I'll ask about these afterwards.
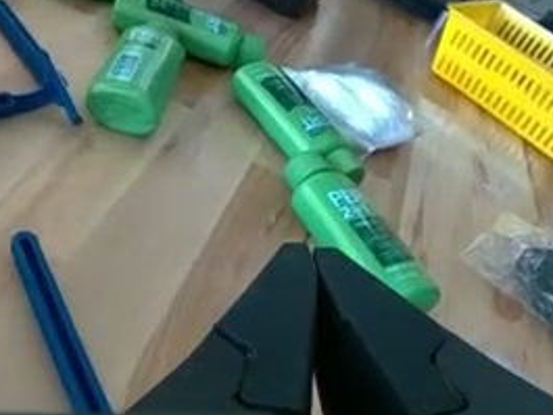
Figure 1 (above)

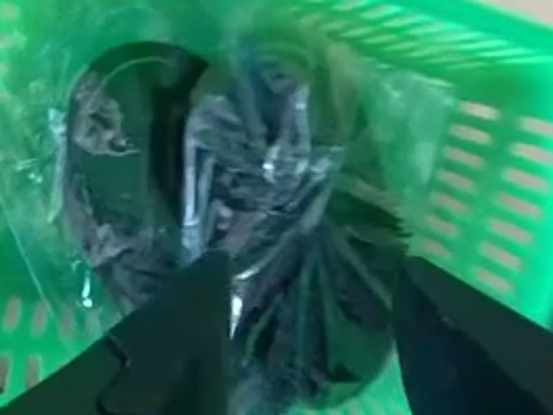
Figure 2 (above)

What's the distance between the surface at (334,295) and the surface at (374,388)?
Around 0.037 m, point to point.

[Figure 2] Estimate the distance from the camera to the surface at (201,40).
Looks like 0.155 m.

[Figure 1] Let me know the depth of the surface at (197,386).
I'd estimate 0.063 m.

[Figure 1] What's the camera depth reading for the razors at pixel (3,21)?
About 0.367 m.

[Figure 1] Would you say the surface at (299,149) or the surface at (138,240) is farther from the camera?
The surface at (299,149) is the farther one.

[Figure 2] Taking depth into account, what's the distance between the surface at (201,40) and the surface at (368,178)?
About 0.055 m.

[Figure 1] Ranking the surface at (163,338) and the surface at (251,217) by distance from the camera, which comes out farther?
Probably the surface at (251,217).

